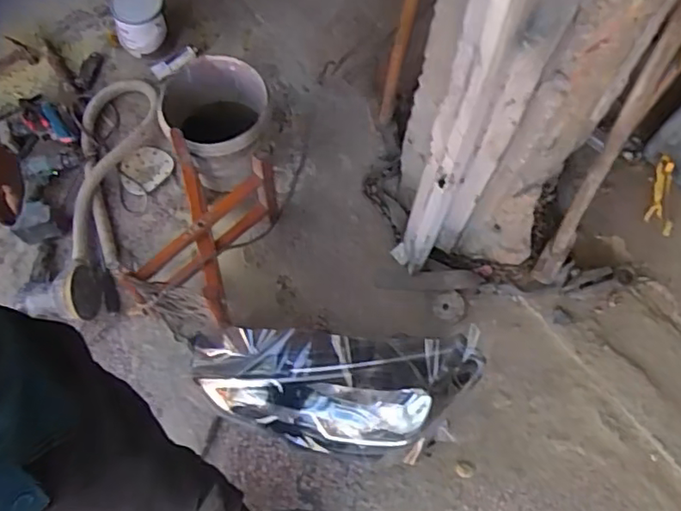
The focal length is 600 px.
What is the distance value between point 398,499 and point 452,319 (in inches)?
17.69

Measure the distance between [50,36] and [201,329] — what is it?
117.2cm

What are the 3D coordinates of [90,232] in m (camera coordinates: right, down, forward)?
(-0.667, -0.061, 1.601)

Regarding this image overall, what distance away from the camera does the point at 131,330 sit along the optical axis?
59.06 inches

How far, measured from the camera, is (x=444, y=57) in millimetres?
1174

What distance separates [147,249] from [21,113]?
22.21 inches

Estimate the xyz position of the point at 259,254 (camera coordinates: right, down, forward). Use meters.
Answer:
(-0.218, -0.003, 1.611)

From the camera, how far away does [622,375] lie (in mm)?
1450

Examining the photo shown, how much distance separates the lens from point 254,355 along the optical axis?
1.29m

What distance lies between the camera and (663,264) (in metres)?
1.57

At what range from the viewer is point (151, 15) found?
5.738 feet

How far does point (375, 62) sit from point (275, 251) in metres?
0.67

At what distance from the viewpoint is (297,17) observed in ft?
6.09

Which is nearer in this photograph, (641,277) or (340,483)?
(340,483)

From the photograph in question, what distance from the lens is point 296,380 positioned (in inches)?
49.06

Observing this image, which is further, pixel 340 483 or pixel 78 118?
pixel 78 118

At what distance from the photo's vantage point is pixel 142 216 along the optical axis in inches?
64.18

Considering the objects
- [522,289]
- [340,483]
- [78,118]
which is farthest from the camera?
[78,118]

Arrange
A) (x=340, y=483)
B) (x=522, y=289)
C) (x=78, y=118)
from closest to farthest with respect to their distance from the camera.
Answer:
(x=340, y=483) → (x=522, y=289) → (x=78, y=118)

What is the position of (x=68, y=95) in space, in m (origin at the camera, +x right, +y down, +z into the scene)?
(-0.807, -0.473, 1.778)

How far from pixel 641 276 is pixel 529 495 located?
63.3 centimetres

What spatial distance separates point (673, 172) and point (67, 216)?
5.435ft

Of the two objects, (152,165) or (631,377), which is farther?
(152,165)
